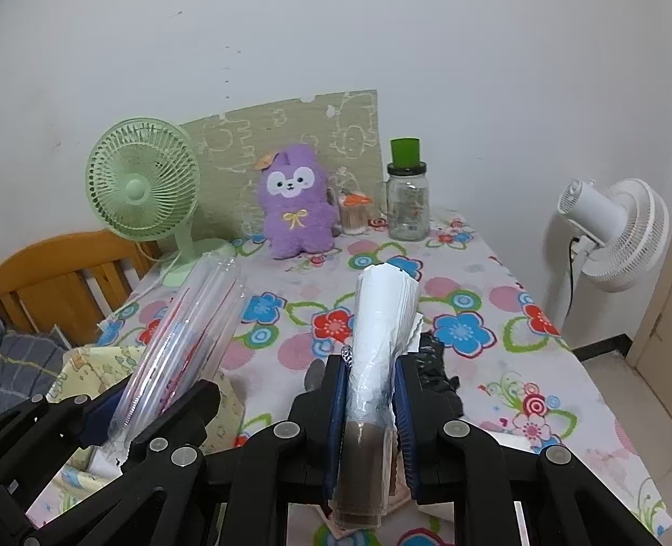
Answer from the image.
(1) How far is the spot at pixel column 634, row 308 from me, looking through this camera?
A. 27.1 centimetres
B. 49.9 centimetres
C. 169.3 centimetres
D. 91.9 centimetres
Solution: D
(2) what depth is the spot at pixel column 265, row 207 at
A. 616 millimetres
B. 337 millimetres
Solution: A
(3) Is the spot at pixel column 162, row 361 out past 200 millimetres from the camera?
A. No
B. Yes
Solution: A
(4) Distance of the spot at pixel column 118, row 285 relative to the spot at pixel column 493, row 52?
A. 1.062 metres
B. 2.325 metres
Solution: A
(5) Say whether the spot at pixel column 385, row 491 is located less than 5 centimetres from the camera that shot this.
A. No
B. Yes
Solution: A
